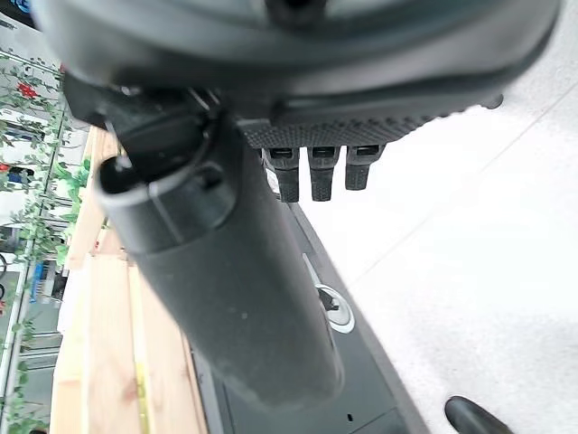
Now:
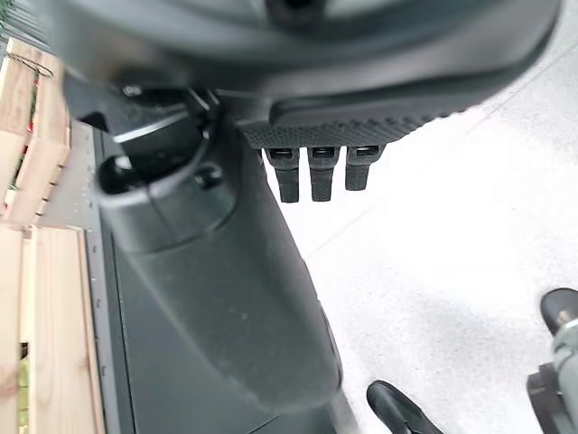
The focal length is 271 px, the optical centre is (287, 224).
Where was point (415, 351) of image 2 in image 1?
[493, 363]
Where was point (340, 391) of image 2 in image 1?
[413, 410]
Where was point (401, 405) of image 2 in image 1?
[484, 421]
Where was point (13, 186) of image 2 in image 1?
[104, 226]
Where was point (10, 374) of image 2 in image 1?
[130, 380]
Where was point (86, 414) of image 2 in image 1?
[191, 417]
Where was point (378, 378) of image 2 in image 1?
[455, 394]
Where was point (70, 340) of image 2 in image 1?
[173, 351]
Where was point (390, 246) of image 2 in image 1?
[452, 256]
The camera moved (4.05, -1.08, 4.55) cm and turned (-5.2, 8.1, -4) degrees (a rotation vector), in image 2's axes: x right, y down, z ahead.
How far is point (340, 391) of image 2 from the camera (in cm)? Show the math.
Same point in image 1: (413, 410)
Lens distortion: small
With the camera's turn undone = (413, 410) rotated by (5.2, -8.1, 4) degrees = (353, 374)
Disparity in y = 374 - 391 = -17 px
Pixels from centre = 374 - 224 = 150 px
Depth = (focal length * move down - pixels from centre * move ahead) / disparity = (271 * (-1.08) - 150 * 4.55) / (-17) = (-292.68 - 682.5) / (-17) = -975.18 / (-17) = 57.4 cm
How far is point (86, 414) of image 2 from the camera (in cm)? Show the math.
Same point in image 1: (191, 417)
Lens distortion: small
With the camera's turn undone = (191, 417) rotated by (5.2, -8.1, 4) degrees = (140, 385)
Disparity in x = 140 - 86 = 54 px
Pixels from centre = 140 - 287 = -147 px
Depth = (focal length * move right - pixels from centre * move ahead) / disparity = (271 * 4.05 - (-147) * 4.55) / 54 = (1097.55 - (-668.85)) / 54 = 1766.4 / 54 = 32.7 cm
